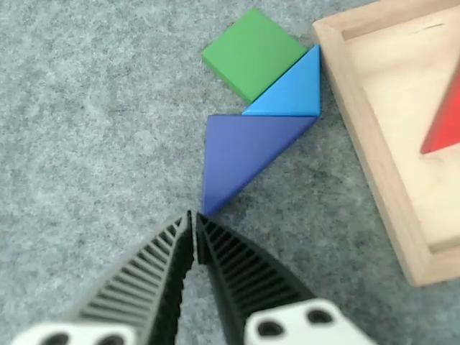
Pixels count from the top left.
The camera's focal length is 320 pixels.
To get the red triangle at pixel (443, 136) out of the picture by the shortest sideways route, do I slide it right or left?
[a] left
[b] right
=> [b]
If the red triangle at pixel (443, 136) is dragged toward the light blue triangle at pixel (295, 95), which side of the red triangle at pixel (443, 136) leads, left or right?
[a] right
[b] left
=> [b]
If y increases upward from the bottom of the image, is the y of the purple triangle at pixel (243, 144) minus the y of the green square positive or negative?
[a] negative
[b] positive
=> [a]
Rejecting the object shown lower in the frame, which of the purple triangle at pixel (243, 144) or the green square would be chosen?
[a] the purple triangle
[b] the green square
=> [b]
